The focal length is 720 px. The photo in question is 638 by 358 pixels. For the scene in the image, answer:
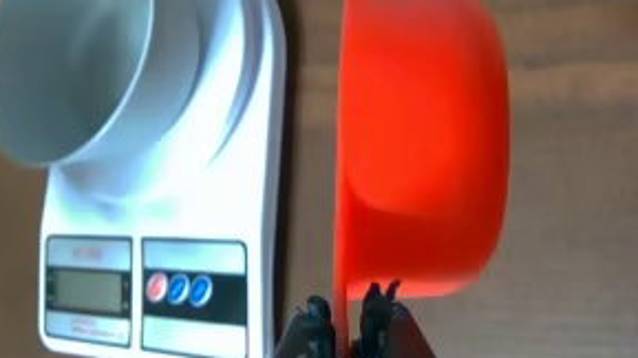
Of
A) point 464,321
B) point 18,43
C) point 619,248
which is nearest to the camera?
point 619,248

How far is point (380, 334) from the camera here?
0.084 m

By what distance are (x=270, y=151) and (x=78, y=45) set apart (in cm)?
13.1

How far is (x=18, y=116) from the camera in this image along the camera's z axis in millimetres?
360

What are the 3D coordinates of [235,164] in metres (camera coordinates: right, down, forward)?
(-0.039, -0.008, 0.341)

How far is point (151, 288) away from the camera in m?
0.364

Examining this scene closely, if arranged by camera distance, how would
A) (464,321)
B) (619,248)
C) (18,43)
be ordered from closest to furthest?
(619,248) < (464,321) < (18,43)

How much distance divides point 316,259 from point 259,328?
40 mm

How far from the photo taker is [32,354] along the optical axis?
0.431 metres

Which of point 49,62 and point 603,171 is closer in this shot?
point 603,171

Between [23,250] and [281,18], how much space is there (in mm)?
227

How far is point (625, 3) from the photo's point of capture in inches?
10.94

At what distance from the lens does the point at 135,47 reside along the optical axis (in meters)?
0.366

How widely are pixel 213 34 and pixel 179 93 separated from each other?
34mm

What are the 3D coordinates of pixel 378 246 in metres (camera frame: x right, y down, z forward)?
(0.008, 0.009, 0.095)

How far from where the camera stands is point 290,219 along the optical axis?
348 millimetres

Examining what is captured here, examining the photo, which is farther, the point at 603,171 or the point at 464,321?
the point at 464,321

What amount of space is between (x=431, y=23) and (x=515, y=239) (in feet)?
0.674

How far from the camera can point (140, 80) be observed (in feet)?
0.976

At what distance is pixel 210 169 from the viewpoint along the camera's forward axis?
0.346m

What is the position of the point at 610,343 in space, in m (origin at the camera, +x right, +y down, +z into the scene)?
(0.107, 0.060, 0.266)

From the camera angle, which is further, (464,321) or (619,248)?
(464,321)

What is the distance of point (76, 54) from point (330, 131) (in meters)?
0.149
